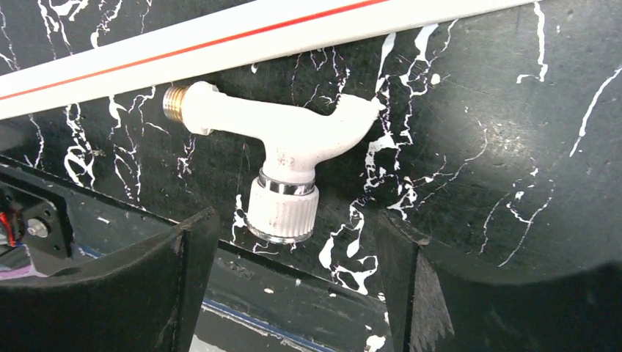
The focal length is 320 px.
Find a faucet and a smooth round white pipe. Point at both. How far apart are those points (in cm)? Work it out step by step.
Faucet: pixel (305, 137), depth ≈ 15.5 cm
Smooth round white pipe: pixel (264, 29), depth ≈ 13.4 cm
Gap in the image plane ≈ 4.6 cm
Depth gap = 15.5 − 13.4 = 2.1 cm
Straight-line distance = √(gap in the image plane² + depth gap²) = √(4.6² + 2.1²) = 5.1 cm
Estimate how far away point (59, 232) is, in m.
0.274
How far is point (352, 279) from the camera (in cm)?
21.3
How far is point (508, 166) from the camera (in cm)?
15.5
